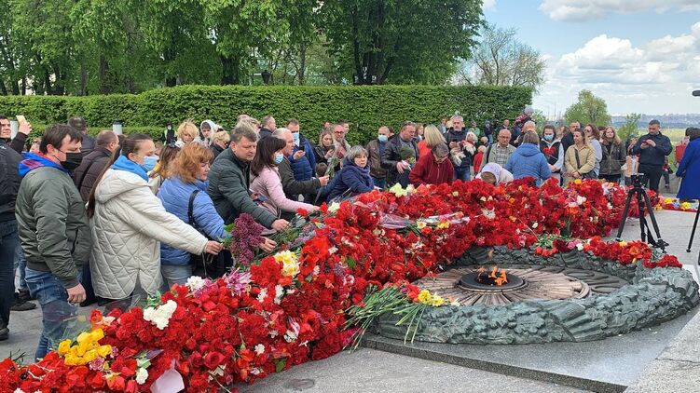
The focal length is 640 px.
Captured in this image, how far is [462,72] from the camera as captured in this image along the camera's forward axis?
4841cm

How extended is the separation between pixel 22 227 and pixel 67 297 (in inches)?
21.6

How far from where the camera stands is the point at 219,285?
401 cm

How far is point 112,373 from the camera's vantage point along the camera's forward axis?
10.7 ft

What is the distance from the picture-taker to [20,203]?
4.19 meters

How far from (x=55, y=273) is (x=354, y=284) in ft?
6.69

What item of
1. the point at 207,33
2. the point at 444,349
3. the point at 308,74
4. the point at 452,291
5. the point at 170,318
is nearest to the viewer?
the point at 170,318

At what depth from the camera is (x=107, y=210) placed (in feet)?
14.7

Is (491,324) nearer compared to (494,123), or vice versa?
(491,324)

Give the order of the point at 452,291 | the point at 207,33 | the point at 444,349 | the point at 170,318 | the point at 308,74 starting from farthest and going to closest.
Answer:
the point at 308,74
the point at 207,33
the point at 452,291
the point at 444,349
the point at 170,318

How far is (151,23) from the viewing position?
21234 mm

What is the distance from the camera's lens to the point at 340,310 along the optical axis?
15.0ft

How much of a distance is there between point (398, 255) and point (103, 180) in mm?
2589

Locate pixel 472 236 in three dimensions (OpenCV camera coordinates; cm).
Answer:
(126, 41, 655)

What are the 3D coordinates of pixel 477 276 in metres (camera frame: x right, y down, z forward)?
(1.13, 0.71, 5.64)

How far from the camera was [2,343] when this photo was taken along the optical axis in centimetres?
537

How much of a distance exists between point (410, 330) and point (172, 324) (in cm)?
171

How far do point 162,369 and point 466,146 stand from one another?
26.9 feet

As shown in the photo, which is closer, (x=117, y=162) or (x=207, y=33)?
(x=117, y=162)

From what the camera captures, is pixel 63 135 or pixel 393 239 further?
pixel 393 239

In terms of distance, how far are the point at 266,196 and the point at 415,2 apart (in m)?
19.3

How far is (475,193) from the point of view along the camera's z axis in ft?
22.8

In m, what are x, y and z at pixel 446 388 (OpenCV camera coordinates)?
(0.58, 1.16, 3.82)
